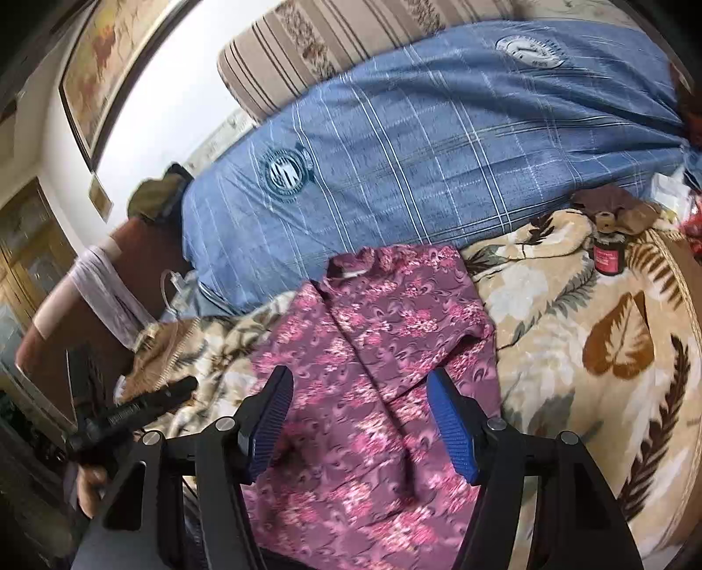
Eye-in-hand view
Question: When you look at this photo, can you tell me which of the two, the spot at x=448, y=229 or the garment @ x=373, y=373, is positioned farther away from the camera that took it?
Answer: spot at x=448, y=229

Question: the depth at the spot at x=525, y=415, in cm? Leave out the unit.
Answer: 21.9

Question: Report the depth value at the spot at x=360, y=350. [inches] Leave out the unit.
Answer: 16.1

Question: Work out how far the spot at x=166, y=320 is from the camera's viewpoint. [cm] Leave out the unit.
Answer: 72.8

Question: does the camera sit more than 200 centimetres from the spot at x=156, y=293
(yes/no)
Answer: no

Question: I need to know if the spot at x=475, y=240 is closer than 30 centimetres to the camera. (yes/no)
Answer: no

